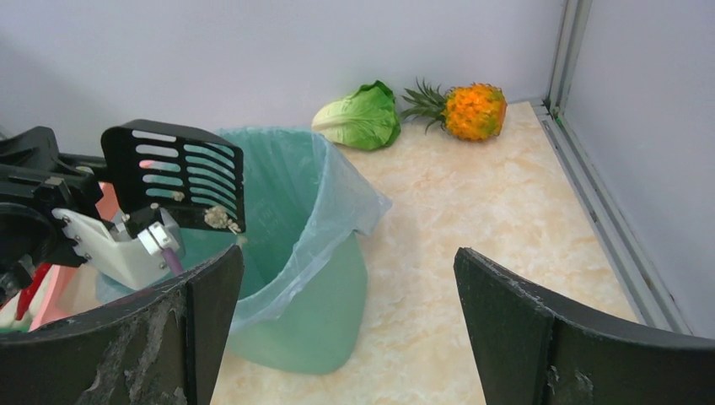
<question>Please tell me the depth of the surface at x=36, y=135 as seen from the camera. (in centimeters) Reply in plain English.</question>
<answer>The surface at x=36, y=135 has a depth from the camera of 30.7 centimetres.</answer>
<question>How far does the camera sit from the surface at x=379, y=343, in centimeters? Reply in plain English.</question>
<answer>From where the picture was taken, the surface at x=379, y=343 is about 49.1 centimetres away.</answer>
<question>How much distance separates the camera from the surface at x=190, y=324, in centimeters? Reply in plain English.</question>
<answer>Relative to the camera, the surface at x=190, y=324 sits at a depth of 10.1 centimetres.</answer>
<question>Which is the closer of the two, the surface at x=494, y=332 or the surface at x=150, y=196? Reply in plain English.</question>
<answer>Of the surface at x=150, y=196 and the surface at x=494, y=332, the one nearer the lens is the surface at x=494, y=332.</answer>
